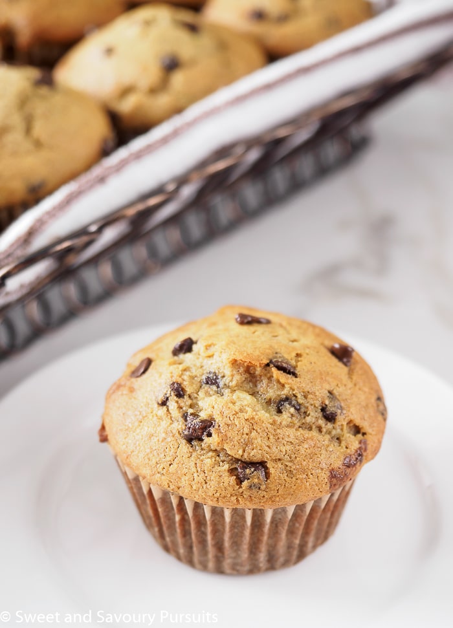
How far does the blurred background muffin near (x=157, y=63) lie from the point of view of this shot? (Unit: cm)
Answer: Roughly 38.4 centimeters.
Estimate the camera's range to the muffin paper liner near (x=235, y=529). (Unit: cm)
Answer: Roughly 28.8 centimeters.
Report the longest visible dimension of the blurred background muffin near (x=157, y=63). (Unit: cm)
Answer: Roughly 7.4 centimeters.
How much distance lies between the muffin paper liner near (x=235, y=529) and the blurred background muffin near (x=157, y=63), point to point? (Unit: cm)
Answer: Roughly 17.6 centimeters.
